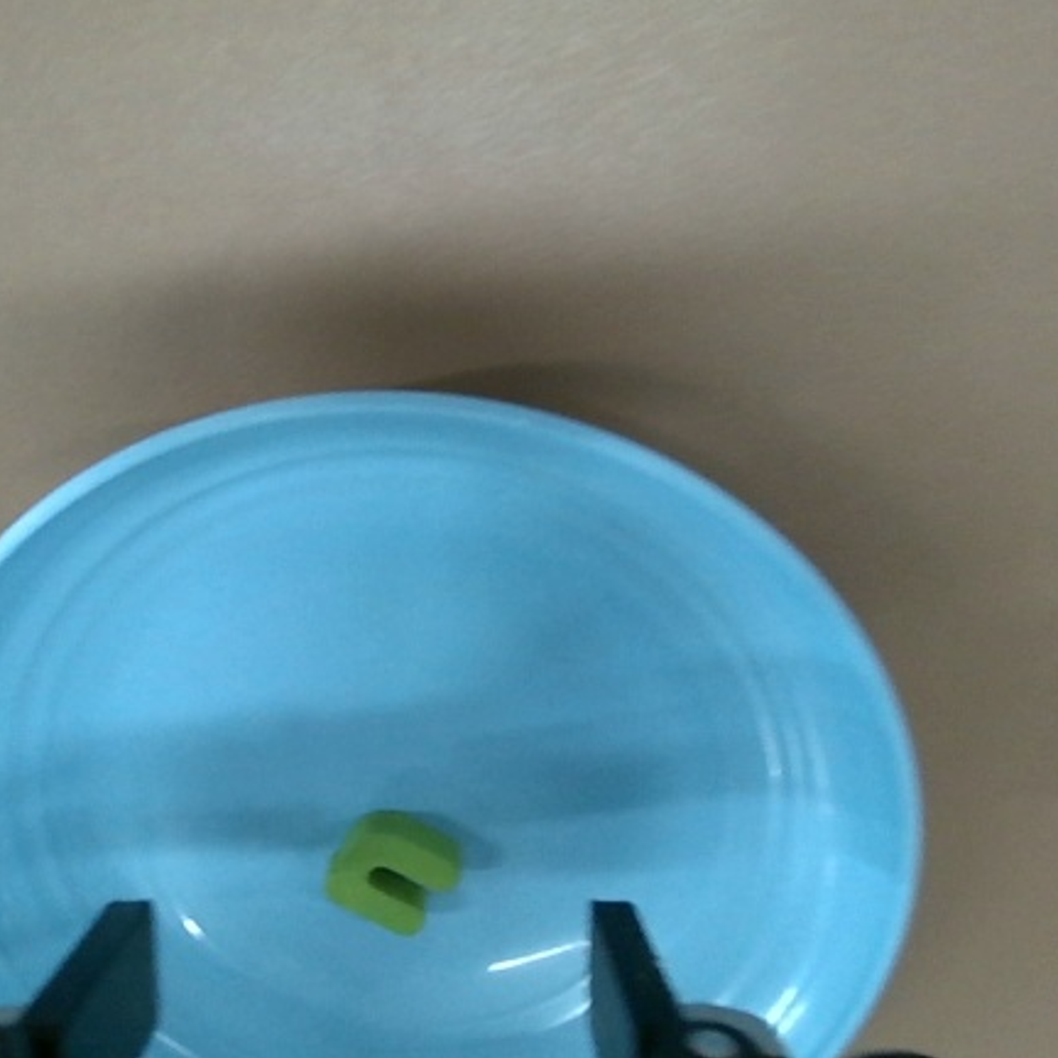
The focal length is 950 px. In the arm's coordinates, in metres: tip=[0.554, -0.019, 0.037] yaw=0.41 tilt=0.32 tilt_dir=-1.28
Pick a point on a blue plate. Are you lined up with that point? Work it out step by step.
Blue plate: pixel (302, 615)
Going straight down, the gripper lands at: (388, 807)
Error right in the image ≈ -0.015 m
Error up in the image ≈ 0.043 m
Image right, in the arm's axes = (cos(yaw), sin(yaw)) = (cos(0.41), sin(0.41)) = (0.917, 0.399)
Image up, in the arm's axes = (-sin(yaw), cos(yaw)) = (-0.399, 0.917)
Move = error right * image right + error up * image up = -0.015 * (0.917, 0.399) + 0.043 * (-0.399, 0.917) = (-0.031, 0.033) m
Goal = tip + move = (0.554, -0.019) + (-0.031, 0.033) = (0.523, 0.014) m
Length of the move = sqrt((-0.031)^2 + 0.033^2) = 0.045 m
Lined up (within 0.02 m)? 0.045 >= 0.02, so no
